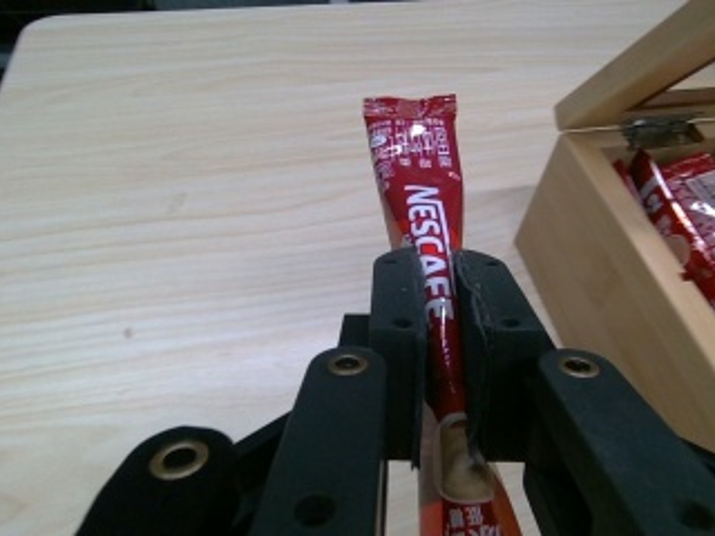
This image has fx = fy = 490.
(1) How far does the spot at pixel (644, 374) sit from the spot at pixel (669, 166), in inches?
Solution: 3.6
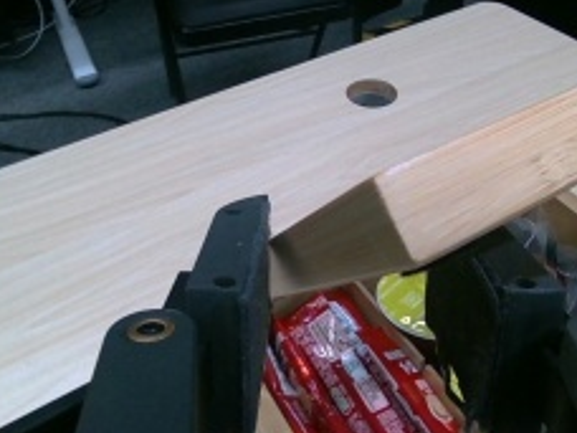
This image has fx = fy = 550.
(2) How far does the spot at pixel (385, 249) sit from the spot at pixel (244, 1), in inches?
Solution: 45.9
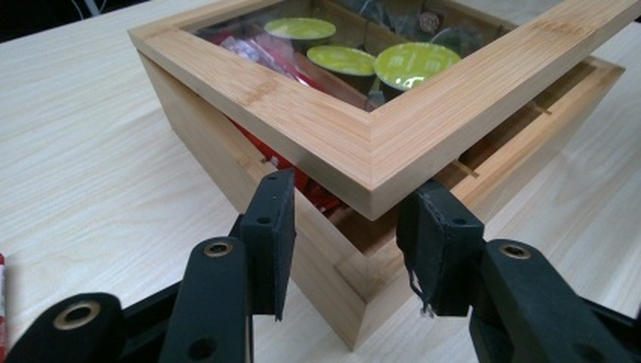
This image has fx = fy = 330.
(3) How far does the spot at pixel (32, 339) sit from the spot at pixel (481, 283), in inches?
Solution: 3.1
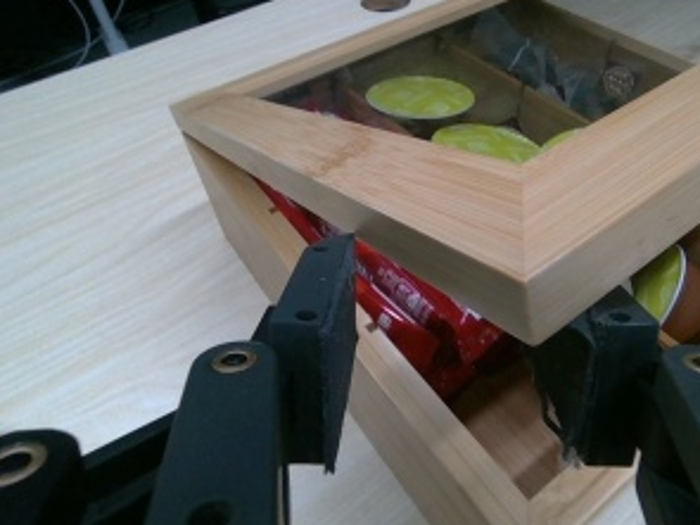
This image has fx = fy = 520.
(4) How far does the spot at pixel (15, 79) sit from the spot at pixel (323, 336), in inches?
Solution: 83.4
